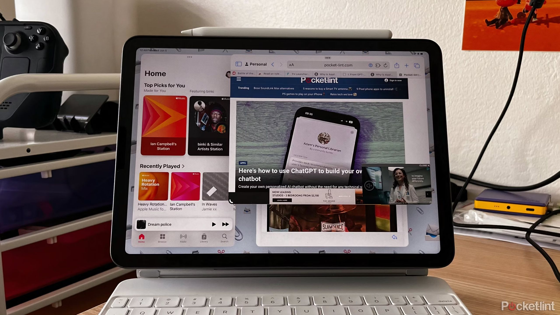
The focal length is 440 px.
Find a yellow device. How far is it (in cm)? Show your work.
Location: (512, 202)
Endpoints: (474, 200), (547, 204)
Span in the image = √((547 − 474)² + (204 − 200)²) = 73 px
Physical span ≈ 7.9 cm
Distance from the camera = focal length × physical span / span in the image = 440 × 7.9 / 73 = 47.6 cm
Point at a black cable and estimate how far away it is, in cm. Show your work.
Location: (504, 110)
Endpoints: (453, 209), (536, 8)
Span in the image = √((536 − 453)² + (209 − 8)²) = 217 px
Physical span ≈ 24.4 cm
Distance from the camera = focal length × physical span / span in the image = 440 × 24.4 / 217 = 49.5 cm
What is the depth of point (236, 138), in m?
0.337
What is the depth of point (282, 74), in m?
0.346
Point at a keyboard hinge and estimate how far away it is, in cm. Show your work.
Location: (277, 272)
Endpoints: (136, 272), (427, 272)
Span in the image = 427 − 136 = 291 px
Physical span ≈ 22.1 cm
Distance from the camera = focal length × physical span / span in the image = 440 × 22.1 / 291 = 33.4 cm
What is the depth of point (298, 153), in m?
0.336
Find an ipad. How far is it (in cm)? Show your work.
Location: (281, 154)
Endpoints: (116, 154), (447, 157)
Span in the image = √((447 − 116)² + (157 − 154)²) = 331 px
Physical span ≈ 25.2 cm
Distance from the camera = focal length × physical span / span in the image = 440 × 25.2 / 331 = 33.5 cm
